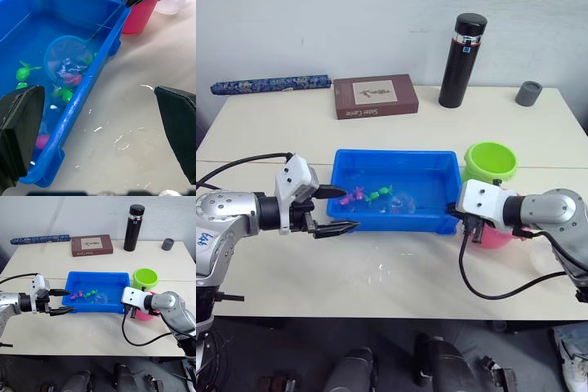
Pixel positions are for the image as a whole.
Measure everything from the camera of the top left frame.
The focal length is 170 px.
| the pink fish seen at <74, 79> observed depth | 253 mm |
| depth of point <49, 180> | 193 mm |
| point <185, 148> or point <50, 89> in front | point <185, 148> |
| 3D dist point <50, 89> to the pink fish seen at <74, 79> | 40 mm |
